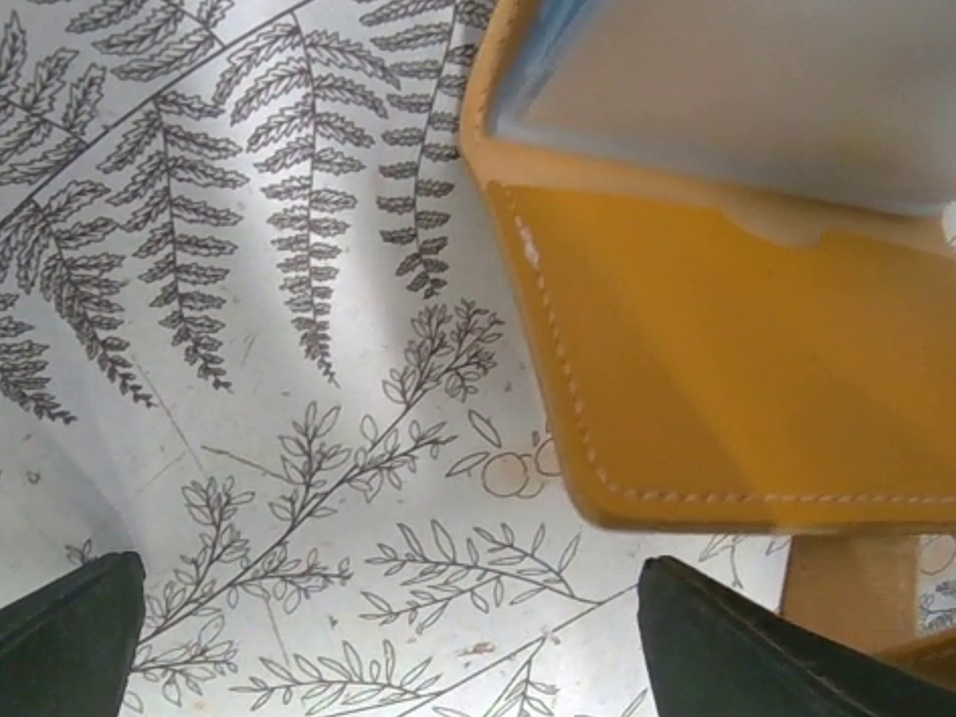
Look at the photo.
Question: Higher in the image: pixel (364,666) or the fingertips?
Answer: the fingertips

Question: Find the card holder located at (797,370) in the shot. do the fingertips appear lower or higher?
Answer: lower

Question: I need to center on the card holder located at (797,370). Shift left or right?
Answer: right

